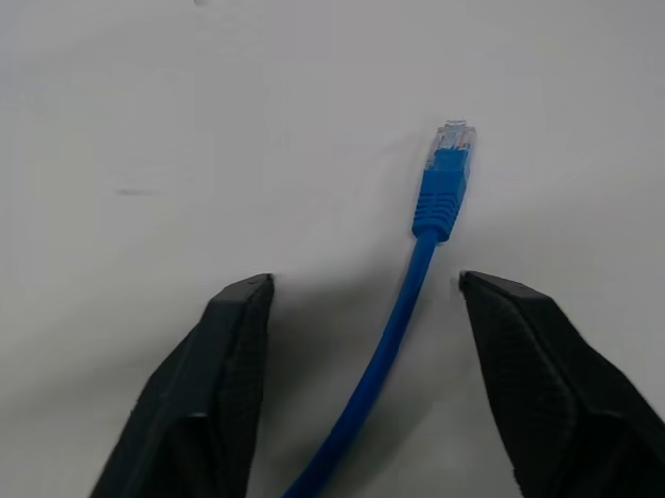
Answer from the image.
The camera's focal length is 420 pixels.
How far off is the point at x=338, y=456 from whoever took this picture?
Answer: roughly 3 inches
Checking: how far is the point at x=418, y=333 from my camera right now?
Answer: roughly 4 inches
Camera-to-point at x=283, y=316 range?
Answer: roughly 4 inches
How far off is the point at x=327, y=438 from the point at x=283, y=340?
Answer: roughly 1 inch
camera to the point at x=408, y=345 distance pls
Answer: roughly 4 inches
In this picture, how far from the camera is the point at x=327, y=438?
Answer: roughly 3 inches
